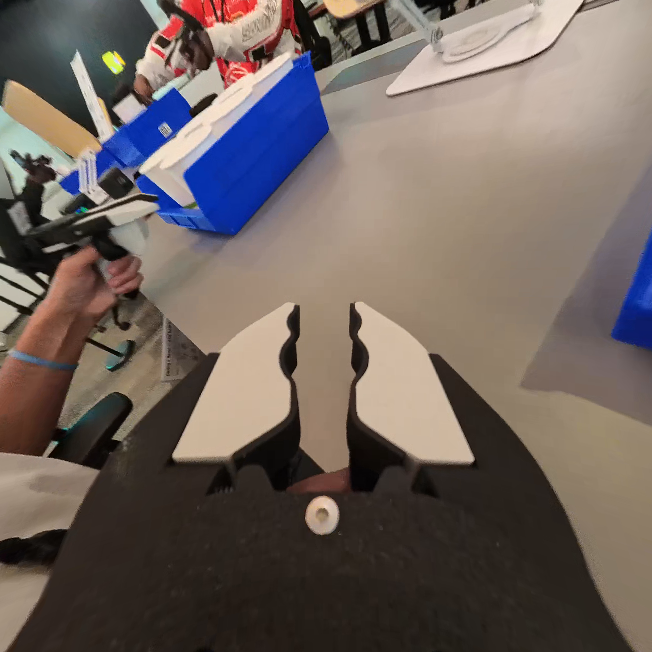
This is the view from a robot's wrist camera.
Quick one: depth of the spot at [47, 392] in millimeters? 375
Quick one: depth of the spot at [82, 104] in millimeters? 2810
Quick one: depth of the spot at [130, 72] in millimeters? 2974
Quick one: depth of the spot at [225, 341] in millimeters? 282
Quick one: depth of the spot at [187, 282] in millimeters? 399
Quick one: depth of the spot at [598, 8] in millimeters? 315
